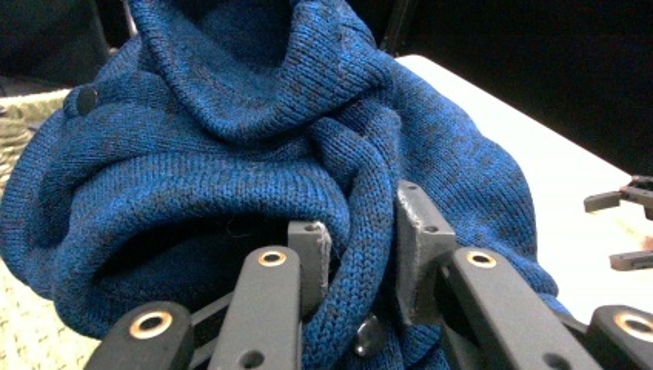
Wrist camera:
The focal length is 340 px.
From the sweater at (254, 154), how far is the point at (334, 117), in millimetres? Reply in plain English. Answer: The estimated distance from the point at (334, 117) to the sweater at (254, 154) is 26 millimetres.
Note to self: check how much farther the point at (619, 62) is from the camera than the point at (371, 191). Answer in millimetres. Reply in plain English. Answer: The point at (619, 62) sits deeper in the scene than the point at (371, 191), by 979 millimetres.
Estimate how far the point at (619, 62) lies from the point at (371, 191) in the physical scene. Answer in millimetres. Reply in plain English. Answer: The real-world distance between the point at (371, 191) and the point at (619, 62) is approximately 1408 millimetres.
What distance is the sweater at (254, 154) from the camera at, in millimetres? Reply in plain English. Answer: The depth of the sweater at (254, 154) is 93 millimetres.
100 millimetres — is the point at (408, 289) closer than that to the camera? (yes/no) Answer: yes
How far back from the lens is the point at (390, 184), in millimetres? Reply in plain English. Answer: Judging by eye, the point at (390, 184) is 92 millimetres from the camera.
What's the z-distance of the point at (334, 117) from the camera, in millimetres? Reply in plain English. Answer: Measured from the camera, the point at (334, 117) is 100 millimetres away.
